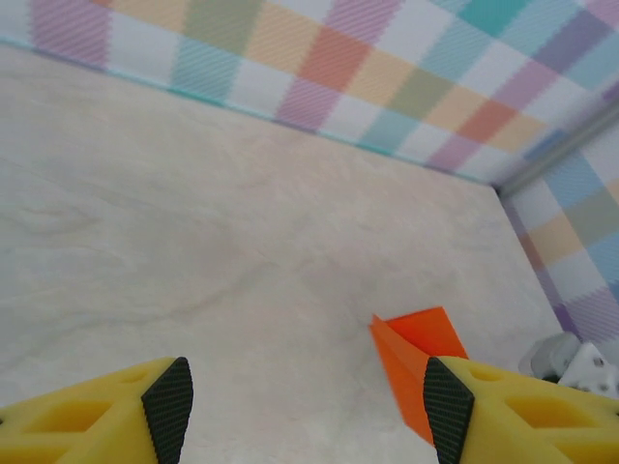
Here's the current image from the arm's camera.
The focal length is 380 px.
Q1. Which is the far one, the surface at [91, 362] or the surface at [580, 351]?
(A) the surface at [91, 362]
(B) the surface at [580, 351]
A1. A

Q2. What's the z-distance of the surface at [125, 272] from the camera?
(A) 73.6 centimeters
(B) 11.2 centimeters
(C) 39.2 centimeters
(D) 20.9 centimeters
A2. C

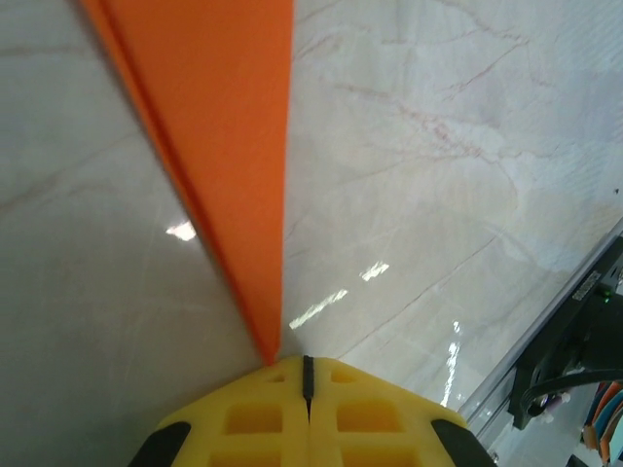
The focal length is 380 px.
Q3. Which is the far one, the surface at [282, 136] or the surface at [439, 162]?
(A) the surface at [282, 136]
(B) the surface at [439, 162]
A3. B

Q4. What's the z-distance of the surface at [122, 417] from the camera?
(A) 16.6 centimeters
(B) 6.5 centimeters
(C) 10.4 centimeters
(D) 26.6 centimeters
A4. B

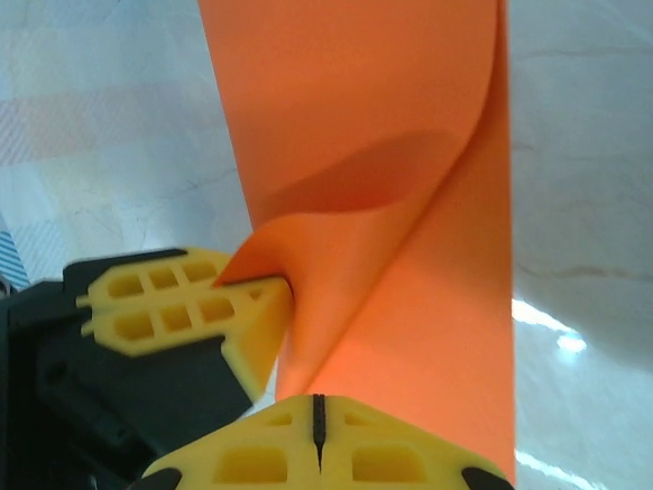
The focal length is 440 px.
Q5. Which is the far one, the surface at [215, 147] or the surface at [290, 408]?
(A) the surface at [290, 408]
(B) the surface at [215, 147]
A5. B

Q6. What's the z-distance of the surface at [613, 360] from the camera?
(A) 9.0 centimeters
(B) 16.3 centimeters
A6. A

